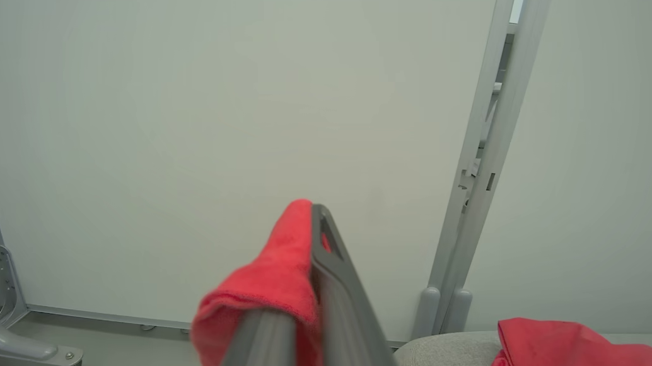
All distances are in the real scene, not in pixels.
[INFO] Euclidean pixel (82, 282)–pixel (513, 230): 37.1 inches.
[INFO] farther from viewpoint pixel (502, 38) vs pixel (407, 220): Pixel (407, 220).
[INFO] pixel (88, 18) camera depth: 19.0 inches.
[INFO] lens-to-pixel (54, 293) distance: 25.7 inches.
[INFO] 3D dist pixel (407, 220) to pixel (88, 18): 27.0 inches.
[INFO] pixel (82, 282) camera distance: 25.4 inches.
